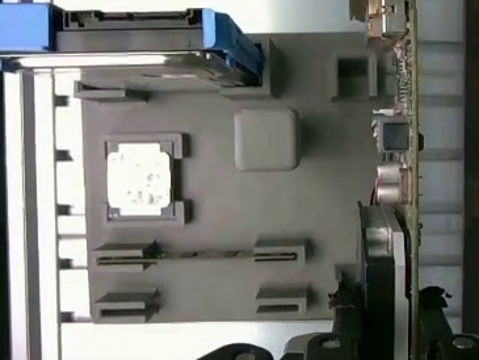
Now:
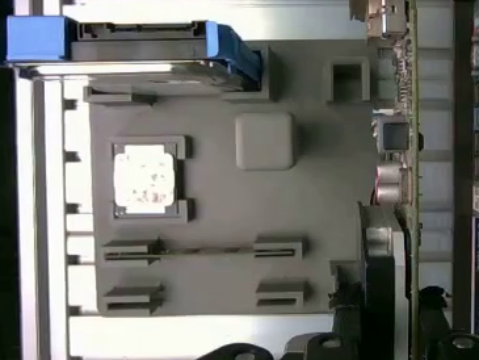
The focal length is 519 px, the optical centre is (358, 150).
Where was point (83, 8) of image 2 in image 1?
out of view
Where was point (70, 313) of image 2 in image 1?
[62, 319]
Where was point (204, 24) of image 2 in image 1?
[200, 12]
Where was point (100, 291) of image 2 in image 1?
[93, 296]
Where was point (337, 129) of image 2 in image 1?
[342, 127]
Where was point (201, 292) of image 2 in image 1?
[199, 297]
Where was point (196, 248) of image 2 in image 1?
[193, 252]
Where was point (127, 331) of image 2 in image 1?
[122, 338]
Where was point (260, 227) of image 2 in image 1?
[260, 230]
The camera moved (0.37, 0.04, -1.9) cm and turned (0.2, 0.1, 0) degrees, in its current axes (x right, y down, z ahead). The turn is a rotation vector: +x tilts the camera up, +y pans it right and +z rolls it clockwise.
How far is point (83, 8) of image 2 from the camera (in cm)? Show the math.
Same point in image 1: out of view, so can't triangulate
Depth by eye ≈ 39.5 cm
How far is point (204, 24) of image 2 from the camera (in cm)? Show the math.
Same point in image 1: (200, 12)
Lens distortion: small
Without the rotation = (200, 12) rotated by (-0.2, -0.1, 0) degrees = (199, 14)
Disparity in y = 14 − 24 = -10 px
Pixels from centre = 14 − 150 = -136 px
Depth = (focal length × move down − pixels from centre × move ahead) ÷ disparity = (519 × 0.04 − (-136) × (-1.9)) ÷ (-10) = (20.76 − 258.4) ÷ (-10) = -237.64 ÷ (-10) = 23.8 cm
